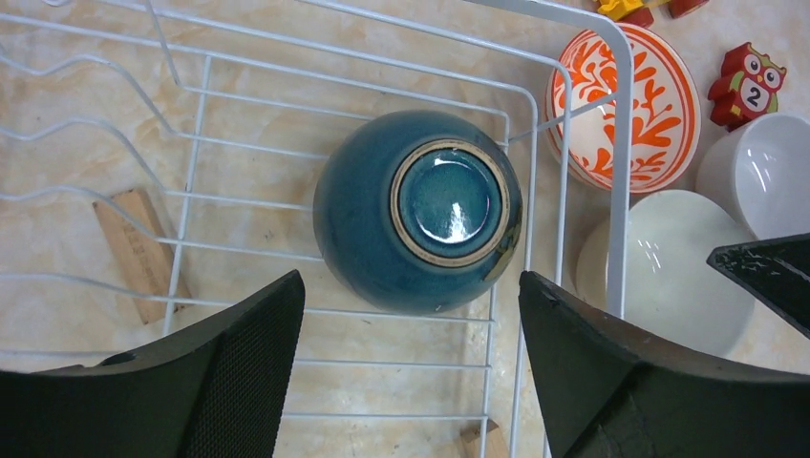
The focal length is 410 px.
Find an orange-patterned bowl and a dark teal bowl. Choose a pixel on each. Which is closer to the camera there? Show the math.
Orange-patterned bowl: pixel (668, 102), depth ≈ 29.2 cm
Dark teal bowl: pixel (420, 202), depth ≈ 19.1 cm
Compare the depths: 19.1 < 29.2
Closer to the camera: dark teal bowl
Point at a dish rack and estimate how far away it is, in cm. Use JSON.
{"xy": [144, 42], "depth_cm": 25.4}
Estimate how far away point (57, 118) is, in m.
0.240
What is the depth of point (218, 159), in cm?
25.9
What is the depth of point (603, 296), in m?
0.245
